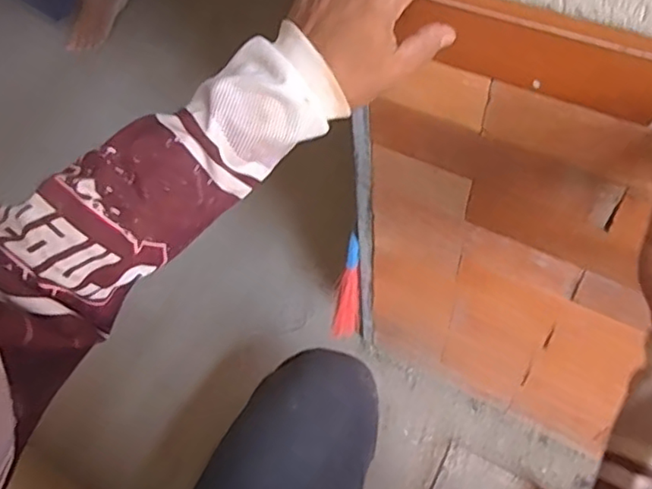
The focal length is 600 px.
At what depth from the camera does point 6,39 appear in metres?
1.545

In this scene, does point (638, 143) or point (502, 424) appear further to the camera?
point (502, 424)

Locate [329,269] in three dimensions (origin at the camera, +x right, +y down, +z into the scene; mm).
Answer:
(6, 44, 1076)

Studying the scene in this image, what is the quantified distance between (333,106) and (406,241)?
13.35 inches

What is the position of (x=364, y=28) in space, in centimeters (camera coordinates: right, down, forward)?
(2.4, -13.3, 36.7)

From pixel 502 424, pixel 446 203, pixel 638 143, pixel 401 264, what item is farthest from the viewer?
pixel 502 424

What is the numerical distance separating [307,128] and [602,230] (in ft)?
0.962

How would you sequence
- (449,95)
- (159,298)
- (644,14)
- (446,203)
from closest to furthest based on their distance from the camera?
(644,14) → (449,95) → (446,203) → (159,298)

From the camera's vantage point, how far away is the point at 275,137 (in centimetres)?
38.6

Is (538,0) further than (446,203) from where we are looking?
No

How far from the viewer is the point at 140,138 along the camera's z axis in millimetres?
383

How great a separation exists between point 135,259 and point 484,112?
0.996ft

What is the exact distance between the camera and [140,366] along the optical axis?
1015 millimetres

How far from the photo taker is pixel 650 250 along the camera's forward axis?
36.1 centimetres

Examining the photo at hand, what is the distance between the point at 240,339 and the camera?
1.058 meters

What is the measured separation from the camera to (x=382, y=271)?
0.809 m

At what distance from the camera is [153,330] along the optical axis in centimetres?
104.2

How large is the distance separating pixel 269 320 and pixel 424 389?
29.6 centimetres

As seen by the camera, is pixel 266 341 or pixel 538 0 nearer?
pixel 538 0

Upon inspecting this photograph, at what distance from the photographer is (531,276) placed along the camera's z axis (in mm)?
639

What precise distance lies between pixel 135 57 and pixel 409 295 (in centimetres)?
123.6

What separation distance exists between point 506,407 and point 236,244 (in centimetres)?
53.2

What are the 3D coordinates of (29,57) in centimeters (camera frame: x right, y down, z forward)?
(-78.5, -49.5, 157.0)
